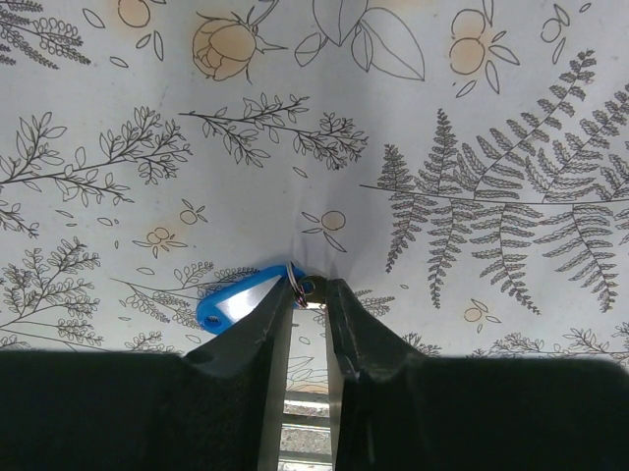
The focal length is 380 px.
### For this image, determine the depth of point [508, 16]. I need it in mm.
108

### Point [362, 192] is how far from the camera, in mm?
133

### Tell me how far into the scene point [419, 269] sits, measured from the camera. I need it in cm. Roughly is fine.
15

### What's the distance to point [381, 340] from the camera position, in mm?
86

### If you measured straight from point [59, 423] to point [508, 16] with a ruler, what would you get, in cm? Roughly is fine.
13

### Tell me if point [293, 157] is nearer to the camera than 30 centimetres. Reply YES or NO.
YES.

